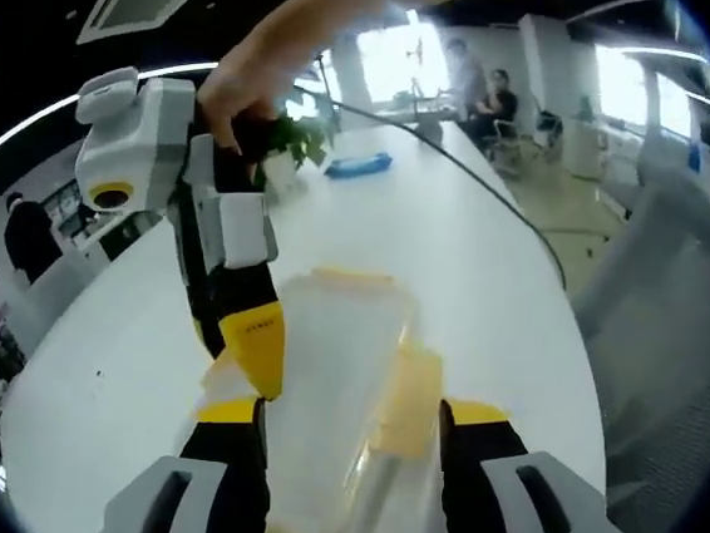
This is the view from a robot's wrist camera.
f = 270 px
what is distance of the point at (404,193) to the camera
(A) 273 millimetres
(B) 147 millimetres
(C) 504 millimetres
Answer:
(C)
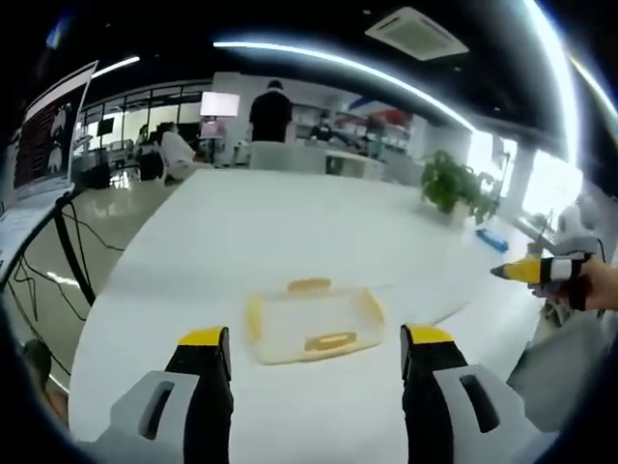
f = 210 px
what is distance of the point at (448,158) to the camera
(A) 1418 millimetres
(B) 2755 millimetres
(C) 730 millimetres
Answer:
(C)
